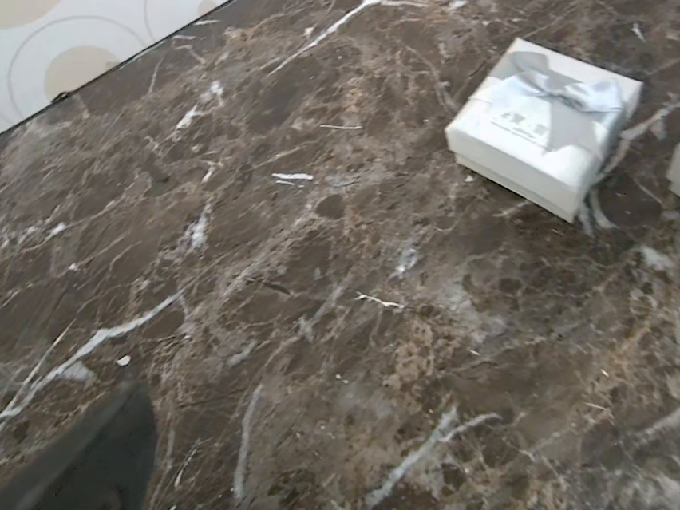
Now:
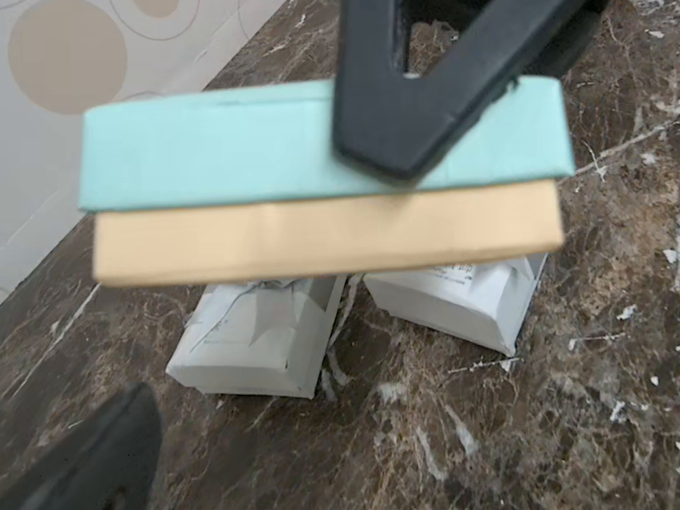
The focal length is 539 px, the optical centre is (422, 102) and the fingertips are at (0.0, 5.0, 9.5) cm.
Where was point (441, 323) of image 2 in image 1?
out of view
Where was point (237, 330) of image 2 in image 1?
[533, 130]
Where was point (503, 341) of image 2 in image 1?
out of view
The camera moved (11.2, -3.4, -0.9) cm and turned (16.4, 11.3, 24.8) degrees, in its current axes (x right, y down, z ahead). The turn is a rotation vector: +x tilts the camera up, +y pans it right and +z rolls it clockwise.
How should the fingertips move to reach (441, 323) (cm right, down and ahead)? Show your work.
Same point in image 1: out of view, so can't triangulate
Depth ~ 26.0 cm
Right of the camera ~ 0.9 cm
Down from the camera ~ 10.0 cm
Offset = (right, down, depth) - fingertips = (0.9, 10.0, 26.0) - (0.0, 5.0, 9.5) = (0.9, 5.0, 16.5) cm
Between the fingers? no
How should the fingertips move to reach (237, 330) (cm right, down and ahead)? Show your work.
Same point in image 1: (533, 130)
Lens distortion: small
With the camera's turn undone = (533, 130) rotated by (-16.4, -11.3, -24.8) degrees = (466, 256)
Shift in x = 466 - 237 = 229 px
Pixels from centre = 466 - 422 = 44 px
Depth = (focal length * move right - pixels from centre * move ahead) / shift = (539 * 11.2 - 44 * (-0.9)) / 229 = (6036.8 - (-39.6)) / 229 = 6076.4 / 229 = 26.5 cm
Right of the camera ~ -9.1 cm
Down from the camera ~ 10.5 cm
Offset = (right, down, depth) - fingertips = (-9.1, 10.5, 26.5) - (0.0, 5.0, 9.5) = (-9.1, 5.5, 17.0) cm
Between the fingers? no
